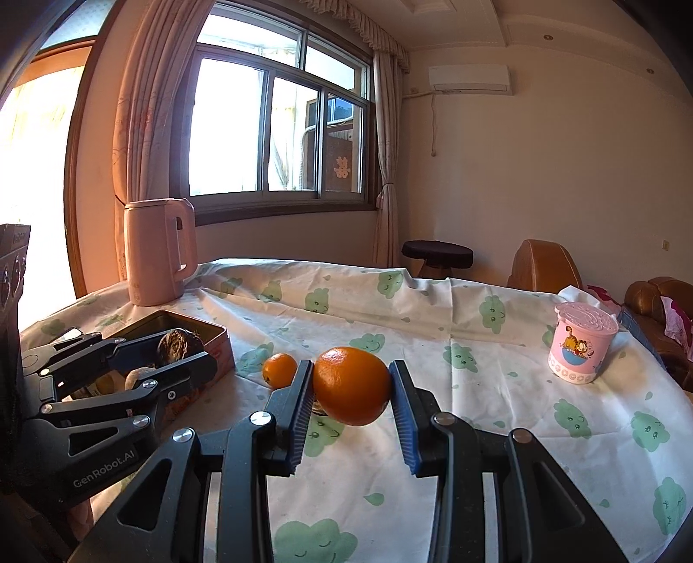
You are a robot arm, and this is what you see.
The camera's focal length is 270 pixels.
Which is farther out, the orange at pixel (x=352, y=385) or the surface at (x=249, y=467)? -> The orange at pixel (x=352, y=385).
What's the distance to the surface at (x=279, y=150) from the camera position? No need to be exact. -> 1.5 metres.
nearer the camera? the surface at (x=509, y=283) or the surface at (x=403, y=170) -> The surface at (x=509, y=283).
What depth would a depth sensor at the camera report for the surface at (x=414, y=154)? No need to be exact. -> 2.3 metres.
